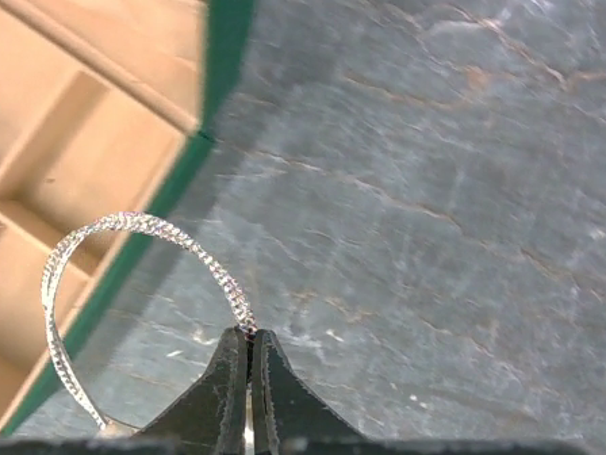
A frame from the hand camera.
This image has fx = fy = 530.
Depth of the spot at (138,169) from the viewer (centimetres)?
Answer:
27.1
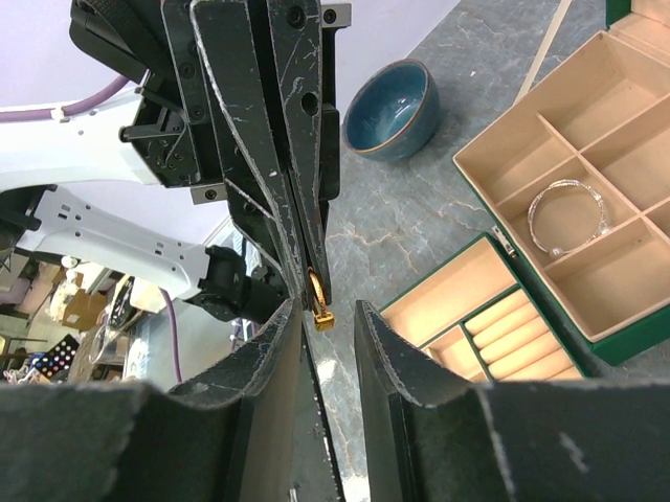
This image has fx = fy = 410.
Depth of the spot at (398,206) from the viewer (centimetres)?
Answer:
54.0
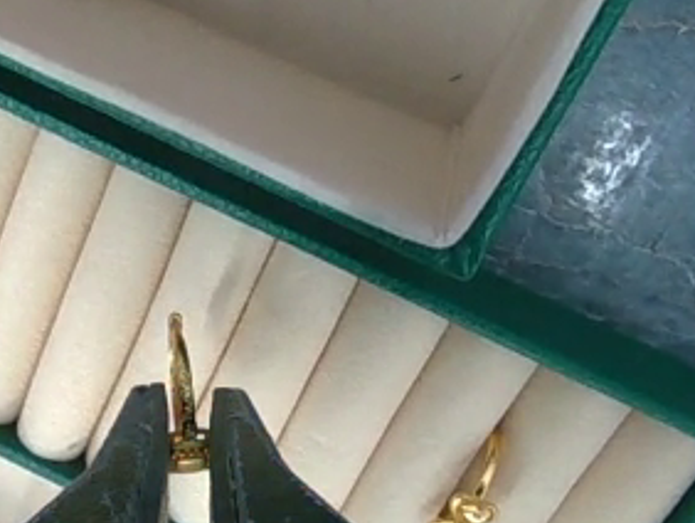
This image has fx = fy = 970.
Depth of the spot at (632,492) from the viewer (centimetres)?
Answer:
17.0
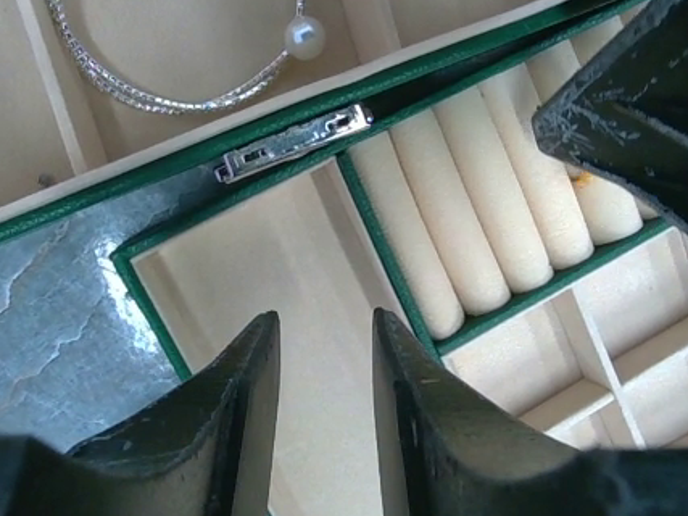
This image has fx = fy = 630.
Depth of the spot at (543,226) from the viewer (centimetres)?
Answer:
19.1
